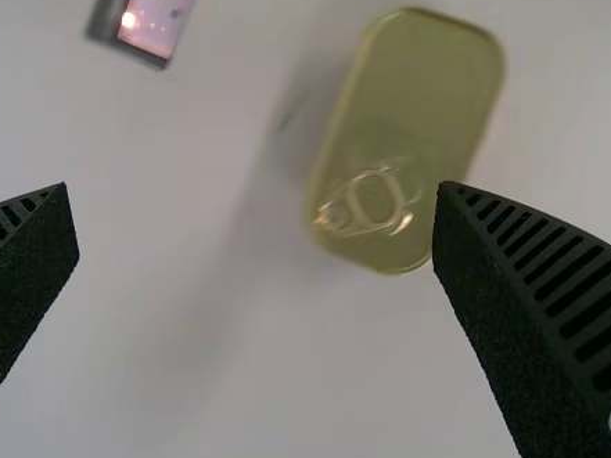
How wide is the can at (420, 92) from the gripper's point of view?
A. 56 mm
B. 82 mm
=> A.
